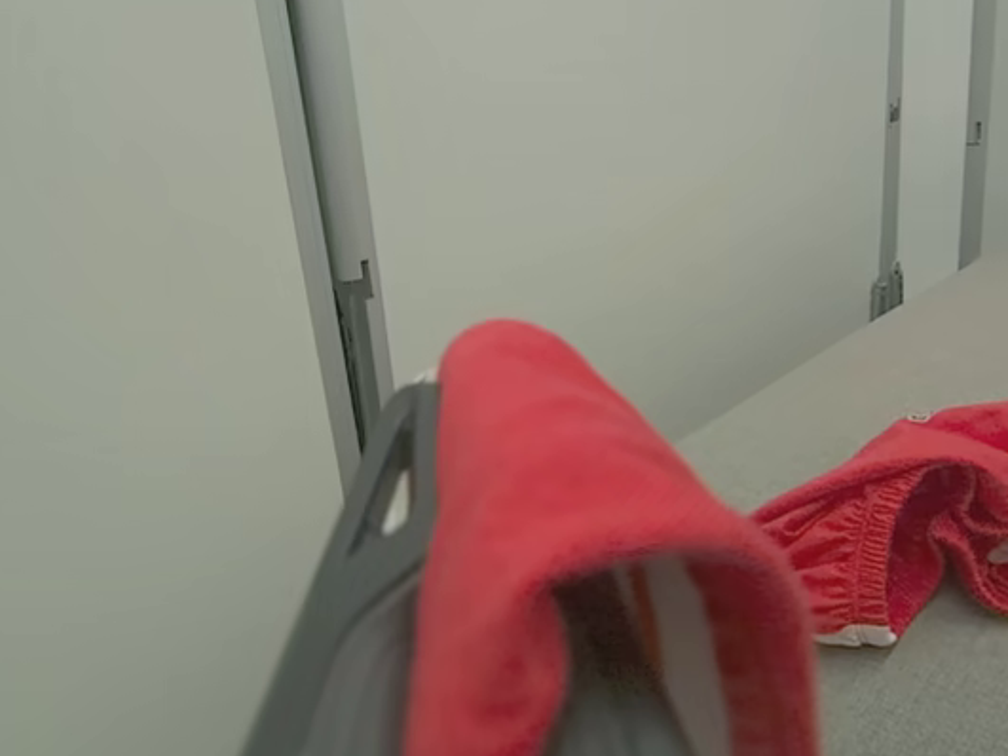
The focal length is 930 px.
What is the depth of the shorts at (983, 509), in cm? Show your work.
Actual span ≈ 11.2 cm
Edge pixels: (965, 407), (1002, 614)
Apparent span = √((1002 − 965)² + (614 − 407)²) = 210 px
Depth = focal length × actual span ÷ apparent span = 930 × 11.2 ÷ 210 = 49.6 cm
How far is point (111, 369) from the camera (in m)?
0.65
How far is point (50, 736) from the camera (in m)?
0.66
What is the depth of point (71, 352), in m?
0.62
